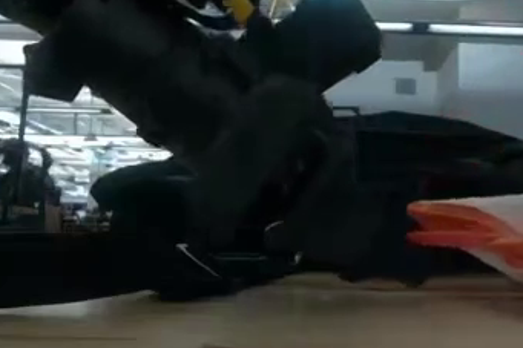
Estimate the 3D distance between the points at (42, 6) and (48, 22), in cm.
1.3
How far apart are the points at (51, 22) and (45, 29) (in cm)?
1.0
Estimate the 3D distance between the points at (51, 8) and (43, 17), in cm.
0.8
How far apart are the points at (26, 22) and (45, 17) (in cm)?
1.1
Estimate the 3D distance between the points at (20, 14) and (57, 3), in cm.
1.8
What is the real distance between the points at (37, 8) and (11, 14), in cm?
1.4
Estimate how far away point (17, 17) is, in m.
0.255
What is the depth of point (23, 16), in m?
0.253
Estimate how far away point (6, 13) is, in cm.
24.9
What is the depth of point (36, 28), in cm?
26.8
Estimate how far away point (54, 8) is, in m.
0.255
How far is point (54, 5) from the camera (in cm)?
25.4
